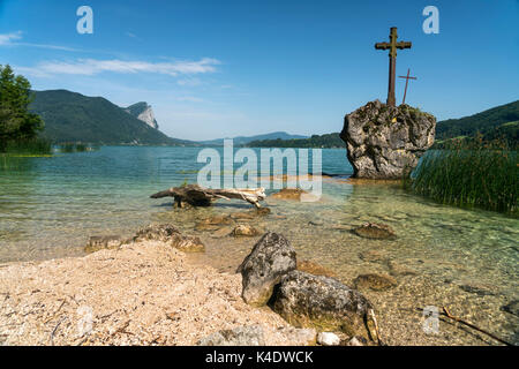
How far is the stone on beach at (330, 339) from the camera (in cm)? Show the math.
Endpoints: (316, 338), (341, 339)
Actual size: about 24.0 cm
Size in the image = sqrt((341 - 316)^2 + (339 - 338)^2) = 25 px
Focal length: about 280 px
Distance from the camera = focal length * actual size / size in the image = 280 * 24.0 / 25 = 268.8 cm
